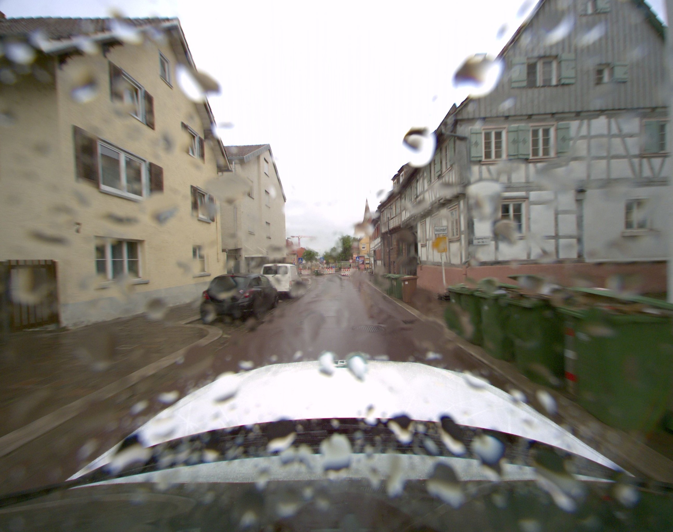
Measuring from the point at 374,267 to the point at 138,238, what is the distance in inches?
1218

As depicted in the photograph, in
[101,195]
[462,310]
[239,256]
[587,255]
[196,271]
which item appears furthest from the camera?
[239,256]

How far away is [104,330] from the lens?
24.3 ft

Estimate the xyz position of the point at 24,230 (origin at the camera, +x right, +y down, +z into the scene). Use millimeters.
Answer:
(-8151, -854, 6472)

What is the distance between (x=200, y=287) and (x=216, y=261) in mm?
2089

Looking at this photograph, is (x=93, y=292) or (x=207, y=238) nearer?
(x=93, y=292)

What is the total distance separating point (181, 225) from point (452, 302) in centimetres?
1127

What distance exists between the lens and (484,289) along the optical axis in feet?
13.6

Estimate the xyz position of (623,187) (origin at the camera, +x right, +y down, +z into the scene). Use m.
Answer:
(10.03, -2.71, 8.95)

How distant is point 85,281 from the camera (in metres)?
6.95

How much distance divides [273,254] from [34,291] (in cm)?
1817

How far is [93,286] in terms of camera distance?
7165 millimetres

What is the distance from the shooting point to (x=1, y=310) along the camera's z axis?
5.38 metres

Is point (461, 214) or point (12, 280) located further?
point (461, 214)

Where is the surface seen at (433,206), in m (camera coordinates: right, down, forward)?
(4.53, -2.80, 12.29)

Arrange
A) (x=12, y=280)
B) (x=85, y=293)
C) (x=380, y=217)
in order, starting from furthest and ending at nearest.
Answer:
(x=380, y=217) → (x=85, y=293) → (x=12, y=280)

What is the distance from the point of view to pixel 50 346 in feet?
20.7

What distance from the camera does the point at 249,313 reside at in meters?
7.46

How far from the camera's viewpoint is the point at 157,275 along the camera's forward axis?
960 cm

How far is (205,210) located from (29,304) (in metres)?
8.10

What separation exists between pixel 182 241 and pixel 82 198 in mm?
4310

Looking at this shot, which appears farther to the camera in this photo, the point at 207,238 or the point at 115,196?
the point at 207,238

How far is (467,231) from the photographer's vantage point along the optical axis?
30.9ft
